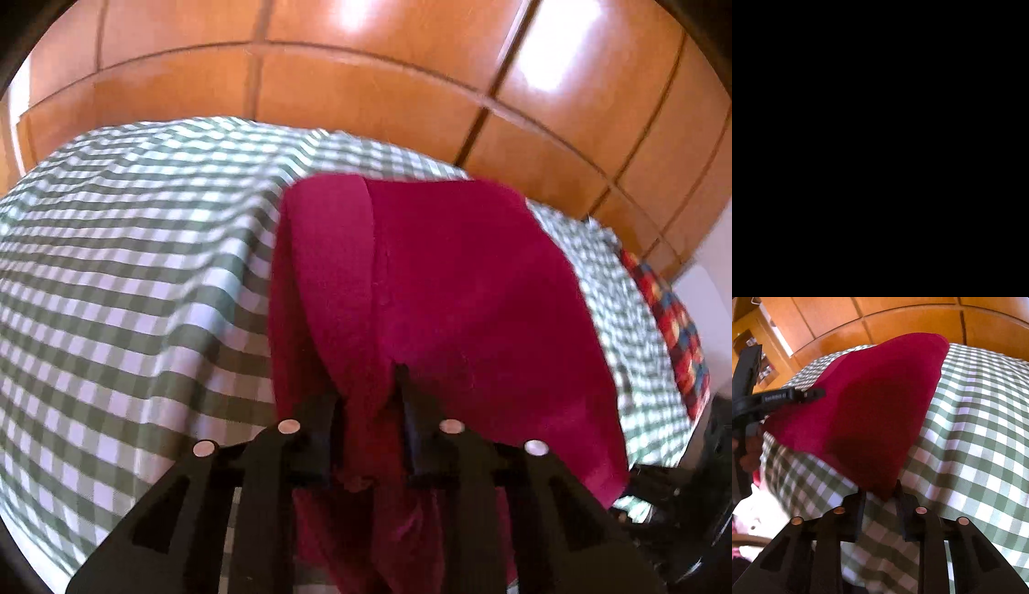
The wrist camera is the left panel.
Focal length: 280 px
(1) the spot at [177, 349] or the green-and-white checked cloth at pixel [138, 275] nearer to camera
Solution: the spot at [177, 349]
(2) How far away from the viewer does the crimson garment at pixel [458, 283] sit in centimeters?
Solution: around 15.8 centimetres
(3) camera to the wooden panelled wardrobe at pixel [367, 83] distance pls
Report lengths in centimeters.
Solution: around 34.9 centimetres
(4) depth of the spot at [315, 261]
Report lengths in centimeters.
Solution: around 13.4 centimetres
(5) Which has the lower depth value, the spot at [139, 269] or the spot at [204, 235]?
Solution: the spot at [139, 269]
(6) is the spot at [497, 241] closer than 40 centimetres to the camera
Solution: yes
